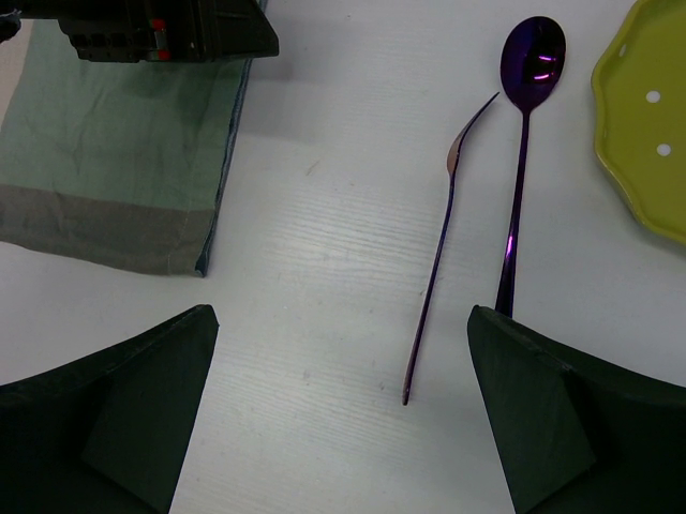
Which is closer: the spot at pixel (567, 379), the purple spoon seen at (522, 150)?

That's the spot at pixel (567, 379).

Now determine: the purple fork seen at (437, 268) or the spot at pixel (53, 428), which is farther from the camera?

The purple fork seen at (437, 268) is further.

I'd like to know which is nearer the camera: the spot at pixel (620, 462) or the spot at pixel (638, 304).

It's the spot at pixel (620, 462).

Tell which is farther away: the spot at pixel (344, 432) or the spot at pixel (221, 24).

Probably the spot at pixel (344, 432).

Distance of the spot at pixel (214, 122) from the lens? Round it.

About 32 cm.

Can you measure the purple spoon seen at (522, 150) to the spot at pixel (620, 462)? Round it.

roughly 25 cm

What is the true 3D distance from the spot at pixel (214, 122) to the purple fork seen at (437, 268)? Round it.

It comes to 20 cm.

